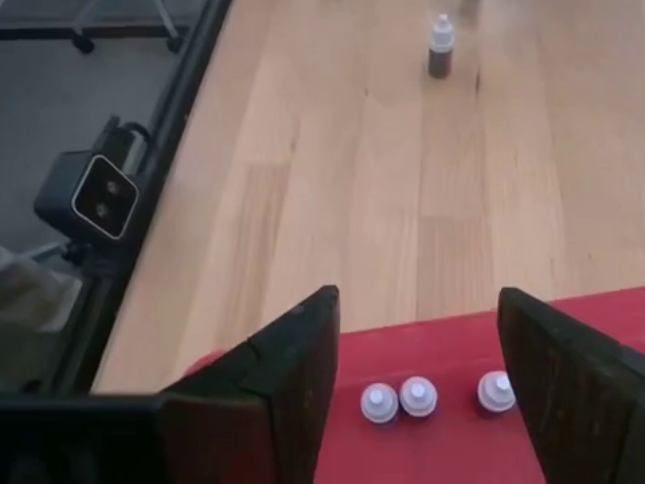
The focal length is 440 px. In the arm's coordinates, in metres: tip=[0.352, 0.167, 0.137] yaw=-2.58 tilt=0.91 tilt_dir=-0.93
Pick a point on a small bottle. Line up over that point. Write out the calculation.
Small bottle: at (417, 389)
Where the gripper would land: (428, 400)
Offset right in the image ≈ -0.004 m
Offset up in the image ≈ 0.005 m
Image right, in the arm's axes = (cos(yaw), sin(yaw)) = (cos(-2.58), sin(-2.58)) = (-0.846, -0.533)
Image up, in the arm's axes = (-sin(yaw), cos(yaw)) = (0.533, -0.846)
Move = offset right * image right + offset up * image up = -0.004 * (-0.846, -0.533) + 0.005 * (0.533, -0.846) = (0.006, -0.002) m
Target = tip + move = (0.352, 0.167) + (0.006, -0.002) = (0.358, 0.165) m
Length of the move = sqrt(0.006^2 + (-0.002)^2) = 0.006 m
Lined up already (within 0.02 m)? 0.006 < 0.02, so yes
